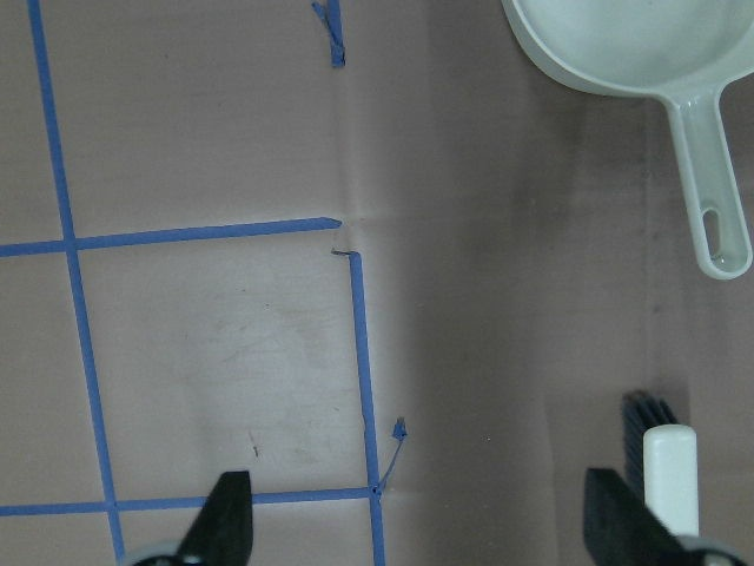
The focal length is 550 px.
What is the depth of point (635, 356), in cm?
45.7
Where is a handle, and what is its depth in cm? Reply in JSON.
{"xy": [710, 191], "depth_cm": 36.4}
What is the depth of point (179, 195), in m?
0.454
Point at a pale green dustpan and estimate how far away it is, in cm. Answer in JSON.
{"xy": [674, 52], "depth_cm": 42.3}
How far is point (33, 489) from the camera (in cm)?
49.5
